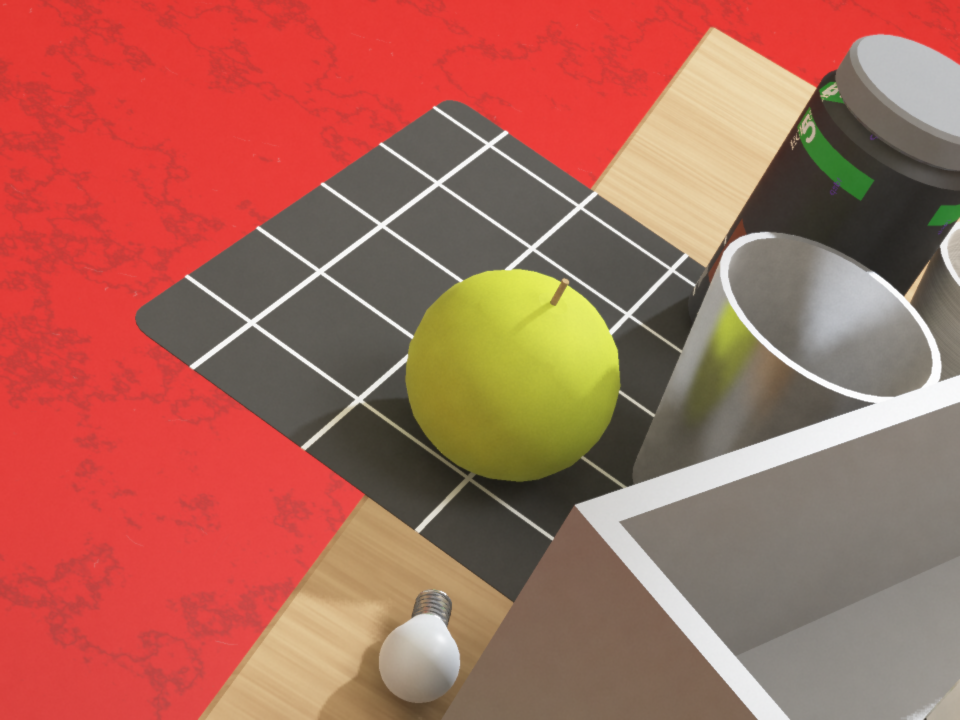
### Guess how far the cup located at (806,325) is from the lens.
a. 74.0 centimetres
b. 147.6 centimetres
a. 74.0 centimetres

### Looking at this photo, what's the depth of the bulb located at (421,651)?
a. 87.5 centimetres
b. 60.4 centimetres
b. 60.4 centimetres

### Could you estimate how far the spot at pixel (901,167) is from the camera?
a. 283.9 centimetres
b. 145.3 centimetres
c. 38.1 centimetres
d. 74.4 centimetres
d. 74.4 centimetres

